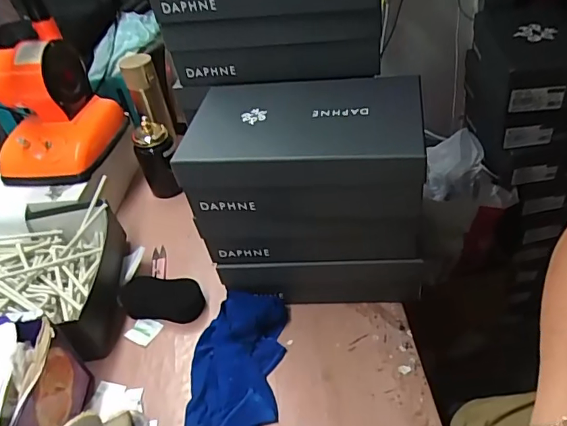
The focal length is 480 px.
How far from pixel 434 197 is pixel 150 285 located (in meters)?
0.592

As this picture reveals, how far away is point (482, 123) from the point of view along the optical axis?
3.719 feet

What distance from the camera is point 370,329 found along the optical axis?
0.694 meters

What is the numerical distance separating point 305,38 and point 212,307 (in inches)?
17.02

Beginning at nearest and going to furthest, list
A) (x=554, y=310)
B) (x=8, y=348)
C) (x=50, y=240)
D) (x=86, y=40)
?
(x=554, y=310) → (x=8, y=348) → (x=50, y=240) → (x=86, y=40)

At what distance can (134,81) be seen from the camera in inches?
36.87

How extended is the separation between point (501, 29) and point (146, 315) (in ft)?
3.277

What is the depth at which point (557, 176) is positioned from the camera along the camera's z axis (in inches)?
40.79

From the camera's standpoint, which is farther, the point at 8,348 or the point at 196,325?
the point at 196,325

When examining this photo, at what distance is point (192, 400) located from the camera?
644 mm

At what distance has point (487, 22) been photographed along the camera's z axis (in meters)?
1.102

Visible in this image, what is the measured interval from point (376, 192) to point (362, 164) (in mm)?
43

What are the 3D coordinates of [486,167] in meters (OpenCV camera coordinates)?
(0.432, -0.096, 0.994)

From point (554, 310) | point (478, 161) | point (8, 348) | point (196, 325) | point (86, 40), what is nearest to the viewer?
point (554, 310)

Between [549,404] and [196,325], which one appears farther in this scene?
[196,325]

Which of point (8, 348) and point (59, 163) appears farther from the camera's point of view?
point (59, 163)

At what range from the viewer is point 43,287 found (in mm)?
760

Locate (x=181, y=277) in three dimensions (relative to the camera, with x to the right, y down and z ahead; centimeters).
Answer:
(-16.4, 10.5, 78.8)

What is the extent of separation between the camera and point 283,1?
0.596 meters

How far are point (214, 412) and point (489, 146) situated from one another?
0.879 metres

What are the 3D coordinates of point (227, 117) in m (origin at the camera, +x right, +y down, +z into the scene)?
(-0.072, -0.124, 0.624)

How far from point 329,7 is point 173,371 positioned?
546 mm

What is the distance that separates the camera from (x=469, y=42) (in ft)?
3.663
